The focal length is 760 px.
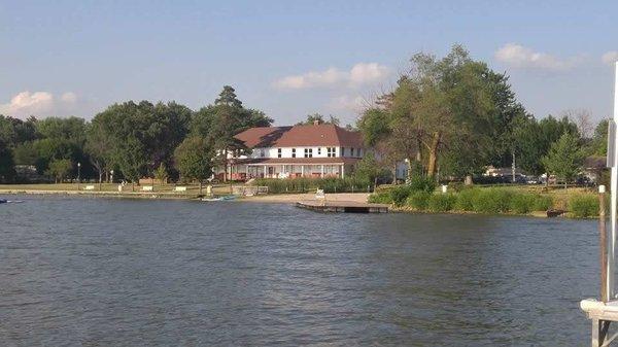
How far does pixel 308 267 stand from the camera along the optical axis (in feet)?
102

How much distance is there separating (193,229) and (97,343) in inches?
1209

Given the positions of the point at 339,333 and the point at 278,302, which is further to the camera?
the point at 278,302

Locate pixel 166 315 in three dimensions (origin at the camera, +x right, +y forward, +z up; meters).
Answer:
(-4.10, 21.84, -4.08)

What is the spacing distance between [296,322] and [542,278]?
12166 mm

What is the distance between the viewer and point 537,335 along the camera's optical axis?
65.7 ft

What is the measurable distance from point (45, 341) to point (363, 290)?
1111 cm

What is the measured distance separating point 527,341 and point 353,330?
4505 mm

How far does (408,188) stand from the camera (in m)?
71.1

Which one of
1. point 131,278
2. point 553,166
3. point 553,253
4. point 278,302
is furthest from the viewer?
point 553,166

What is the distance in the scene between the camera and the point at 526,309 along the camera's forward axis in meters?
23.2

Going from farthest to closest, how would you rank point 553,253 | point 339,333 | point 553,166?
1. point 553,166
2. point 553,253
3. point 339,333

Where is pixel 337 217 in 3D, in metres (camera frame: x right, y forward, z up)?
(2.27, 60.91, -3.55)

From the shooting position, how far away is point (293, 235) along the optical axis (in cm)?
4503

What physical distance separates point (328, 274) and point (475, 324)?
909cm

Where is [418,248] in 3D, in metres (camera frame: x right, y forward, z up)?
(5.53, 38.31, -3.79)

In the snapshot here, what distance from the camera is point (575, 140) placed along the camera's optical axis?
77.8m

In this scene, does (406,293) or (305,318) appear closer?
(305,318)

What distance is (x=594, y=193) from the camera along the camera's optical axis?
66438 millimetres

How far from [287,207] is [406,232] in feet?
92.5

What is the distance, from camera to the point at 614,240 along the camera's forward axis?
1608 centimetres

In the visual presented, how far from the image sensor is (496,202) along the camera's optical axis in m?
64.1

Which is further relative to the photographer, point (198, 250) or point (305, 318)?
point (198, 250)
